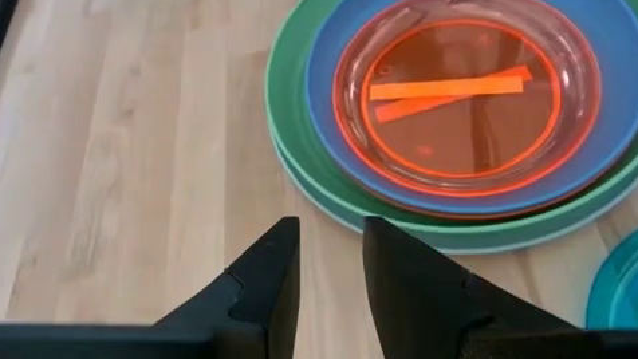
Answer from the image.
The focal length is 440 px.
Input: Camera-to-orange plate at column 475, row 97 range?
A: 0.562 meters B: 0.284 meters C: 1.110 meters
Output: B
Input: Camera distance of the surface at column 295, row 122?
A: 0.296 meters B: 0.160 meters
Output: A
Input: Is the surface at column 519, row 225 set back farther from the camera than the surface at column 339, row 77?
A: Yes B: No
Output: B
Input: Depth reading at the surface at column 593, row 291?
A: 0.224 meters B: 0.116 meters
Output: A
